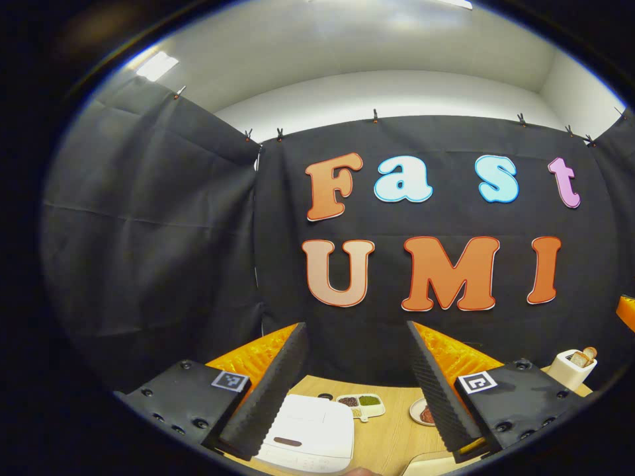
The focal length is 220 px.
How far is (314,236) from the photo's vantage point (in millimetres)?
910

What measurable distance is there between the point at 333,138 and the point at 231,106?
1780mm

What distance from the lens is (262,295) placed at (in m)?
1.032

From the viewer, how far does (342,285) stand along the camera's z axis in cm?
79.9

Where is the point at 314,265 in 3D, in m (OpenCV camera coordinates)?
(-0.014, 0.130, 0.879)

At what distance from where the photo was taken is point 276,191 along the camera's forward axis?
104.8 centimetres

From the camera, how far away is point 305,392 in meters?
0.596

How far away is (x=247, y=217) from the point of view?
105.7cm

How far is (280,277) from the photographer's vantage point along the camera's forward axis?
991mm

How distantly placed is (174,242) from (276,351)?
0.739m

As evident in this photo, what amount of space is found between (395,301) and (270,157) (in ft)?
3.410

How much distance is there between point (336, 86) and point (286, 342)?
5.751ft

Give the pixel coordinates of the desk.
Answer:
[389,436]

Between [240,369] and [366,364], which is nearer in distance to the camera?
[240,369]

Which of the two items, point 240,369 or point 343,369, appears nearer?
point 240,369

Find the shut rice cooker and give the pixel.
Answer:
(309, 433)

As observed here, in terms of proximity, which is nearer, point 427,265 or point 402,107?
point 427,265

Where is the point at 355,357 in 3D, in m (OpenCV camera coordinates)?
(0.128, 0.538, 0.702)

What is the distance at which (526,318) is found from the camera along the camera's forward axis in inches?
16.70
